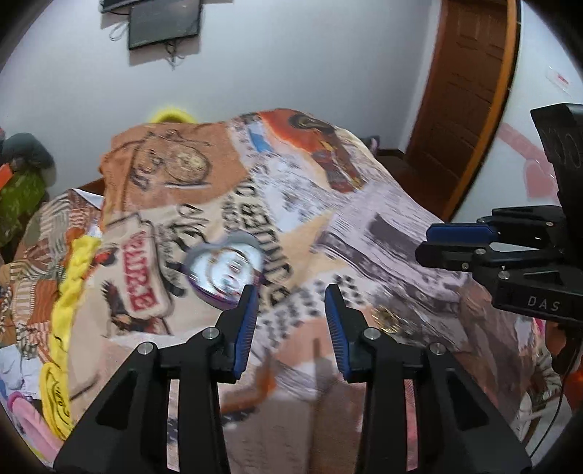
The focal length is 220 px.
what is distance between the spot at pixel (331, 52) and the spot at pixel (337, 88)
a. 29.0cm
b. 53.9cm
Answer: a. 29.0cm
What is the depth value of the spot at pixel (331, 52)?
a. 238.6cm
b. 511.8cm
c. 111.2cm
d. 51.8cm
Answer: c. 111.2cm
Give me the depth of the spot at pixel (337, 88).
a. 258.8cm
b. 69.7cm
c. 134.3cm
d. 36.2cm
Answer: c. 134.3cm
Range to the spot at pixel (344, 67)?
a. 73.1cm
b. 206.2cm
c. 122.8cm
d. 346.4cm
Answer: c. 122.8cm
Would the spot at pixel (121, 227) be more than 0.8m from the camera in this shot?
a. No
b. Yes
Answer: a. No
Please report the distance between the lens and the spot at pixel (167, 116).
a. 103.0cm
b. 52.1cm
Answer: a. 103.0cm
